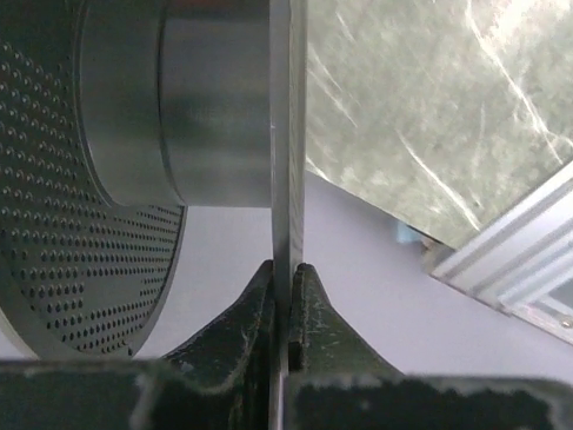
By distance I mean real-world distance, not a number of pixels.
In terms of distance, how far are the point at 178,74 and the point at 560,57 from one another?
236mm

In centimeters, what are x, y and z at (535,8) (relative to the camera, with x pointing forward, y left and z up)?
(26.9, -13.7, 11.3)

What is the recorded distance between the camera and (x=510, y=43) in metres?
0.286

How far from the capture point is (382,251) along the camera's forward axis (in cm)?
42.2

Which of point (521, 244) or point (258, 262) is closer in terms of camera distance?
point (258, 262)

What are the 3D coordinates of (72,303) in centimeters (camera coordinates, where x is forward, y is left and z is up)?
(14.9, 6.1, -2.5)

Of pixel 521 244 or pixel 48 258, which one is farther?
pixel 521 244

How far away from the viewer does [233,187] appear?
6.63 inches

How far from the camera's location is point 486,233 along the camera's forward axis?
0.389 metres

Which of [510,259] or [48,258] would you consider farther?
[510,259]

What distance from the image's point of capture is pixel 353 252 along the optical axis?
0.403 m

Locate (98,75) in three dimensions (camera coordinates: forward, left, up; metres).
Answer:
(0.153, 0.056, 0.041)

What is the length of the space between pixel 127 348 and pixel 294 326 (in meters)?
0.103

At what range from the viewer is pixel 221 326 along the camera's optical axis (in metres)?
0.095

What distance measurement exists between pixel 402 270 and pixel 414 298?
0.026m

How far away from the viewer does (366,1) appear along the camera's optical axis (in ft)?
0.944

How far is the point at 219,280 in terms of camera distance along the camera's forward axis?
0.322 m

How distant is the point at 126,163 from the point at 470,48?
22.2 cm

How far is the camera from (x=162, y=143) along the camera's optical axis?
163 millimetres

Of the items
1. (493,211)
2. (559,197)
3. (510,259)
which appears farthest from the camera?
(510,259)

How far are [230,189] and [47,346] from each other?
70mm

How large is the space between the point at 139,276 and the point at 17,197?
65 millimetres

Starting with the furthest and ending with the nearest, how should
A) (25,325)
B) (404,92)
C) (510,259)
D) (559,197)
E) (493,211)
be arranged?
1. (510,259)
2. (493,211)
3. (559,197)
4. (404,92)
5. (25,325)
